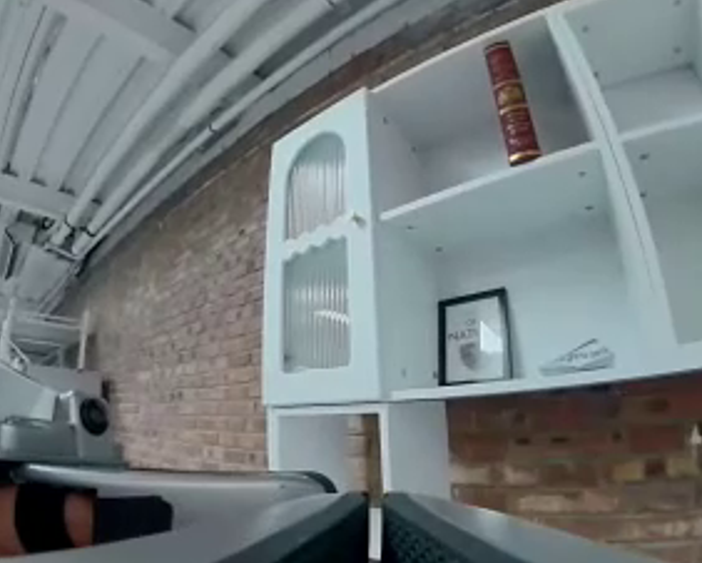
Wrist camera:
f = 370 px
nearest pick (point (53, 327), the dark red book): the dark red book
point (299, 43) depth estimate: 135.6 cm
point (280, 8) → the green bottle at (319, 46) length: not in this picture
the white hutch shelf at (556, 295) depth (from camera): 66.8 cm
which farther point (648, 342) or point (670, 267): point (670, 267)
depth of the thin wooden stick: thin wooden stick not found
